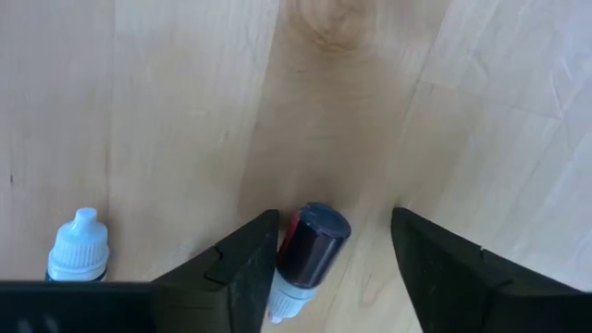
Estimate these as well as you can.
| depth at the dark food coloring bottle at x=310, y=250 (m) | 0.095 |
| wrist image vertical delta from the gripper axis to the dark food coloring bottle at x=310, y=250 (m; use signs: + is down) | +0.001 |
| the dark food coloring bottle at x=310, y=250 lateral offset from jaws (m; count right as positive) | -0.006 |
